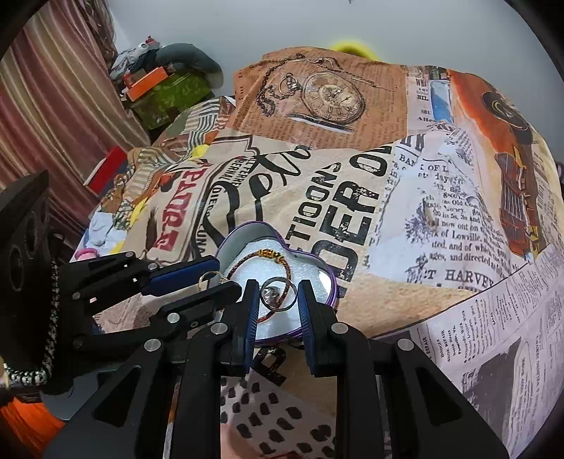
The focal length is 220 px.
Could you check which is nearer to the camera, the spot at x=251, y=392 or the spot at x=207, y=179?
spot at x=251, y=392
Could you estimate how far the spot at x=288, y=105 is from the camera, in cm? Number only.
36.2
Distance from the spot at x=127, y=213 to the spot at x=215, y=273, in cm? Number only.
63.2
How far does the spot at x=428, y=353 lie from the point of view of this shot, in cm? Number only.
9.3
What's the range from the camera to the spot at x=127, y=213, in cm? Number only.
59.8
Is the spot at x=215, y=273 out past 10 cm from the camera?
yep
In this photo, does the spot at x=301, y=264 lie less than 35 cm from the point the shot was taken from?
yep
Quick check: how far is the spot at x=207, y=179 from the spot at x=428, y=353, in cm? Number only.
27.7
